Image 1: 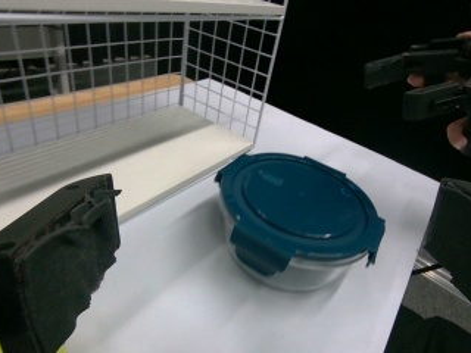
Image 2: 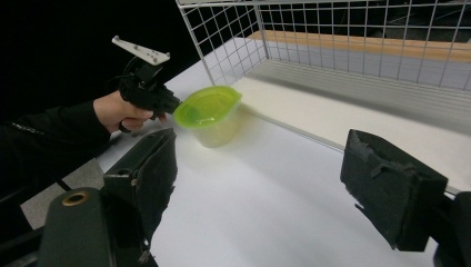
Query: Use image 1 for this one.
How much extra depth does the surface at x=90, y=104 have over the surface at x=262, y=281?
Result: by 0.221 m
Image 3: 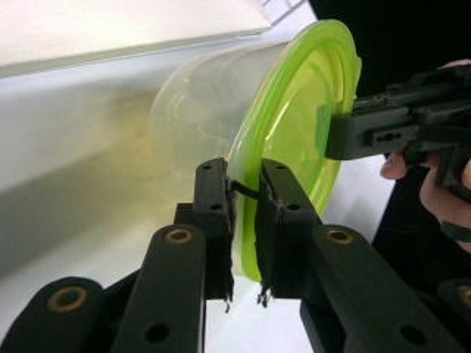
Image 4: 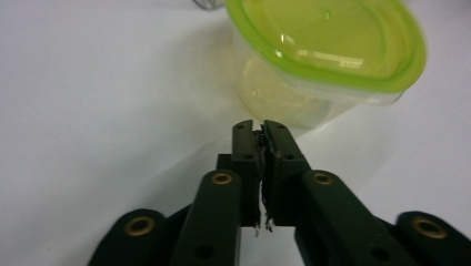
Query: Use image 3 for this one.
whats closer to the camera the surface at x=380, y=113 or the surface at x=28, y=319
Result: The nearer one is the surface at x=28, y=319.
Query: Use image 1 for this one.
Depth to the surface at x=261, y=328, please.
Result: That's 0.252 m.
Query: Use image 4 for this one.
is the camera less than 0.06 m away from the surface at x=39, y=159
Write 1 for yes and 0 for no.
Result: 0
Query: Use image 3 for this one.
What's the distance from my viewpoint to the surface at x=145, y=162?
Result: Estimated at 0.177 m.
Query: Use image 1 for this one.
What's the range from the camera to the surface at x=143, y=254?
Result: It's 0.294 m away.
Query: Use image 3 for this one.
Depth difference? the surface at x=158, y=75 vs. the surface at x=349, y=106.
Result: That's about 0.031 m.
